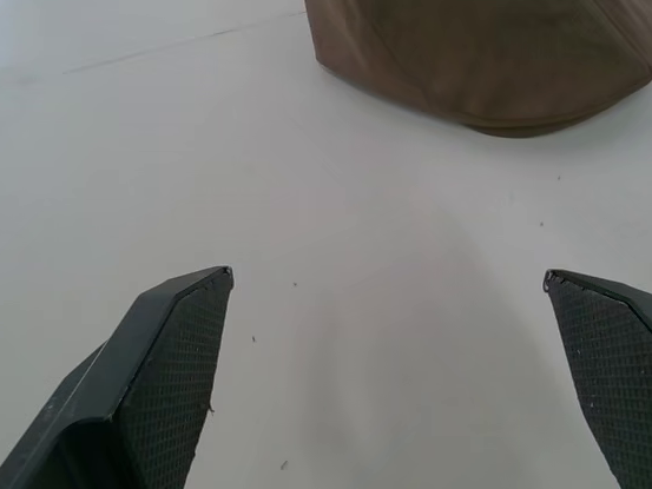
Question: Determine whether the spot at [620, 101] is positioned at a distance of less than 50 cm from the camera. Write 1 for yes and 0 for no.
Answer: 1

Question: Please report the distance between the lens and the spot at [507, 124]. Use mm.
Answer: It's about 259 mm away.

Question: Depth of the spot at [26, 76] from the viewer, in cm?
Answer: The depth is 38.3 cm.

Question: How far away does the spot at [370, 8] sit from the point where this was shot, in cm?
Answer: The depth is 26.8 cm.

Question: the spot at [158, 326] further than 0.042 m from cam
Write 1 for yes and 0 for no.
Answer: 1

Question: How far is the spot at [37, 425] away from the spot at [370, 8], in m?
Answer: They're about 0.271 m apart.

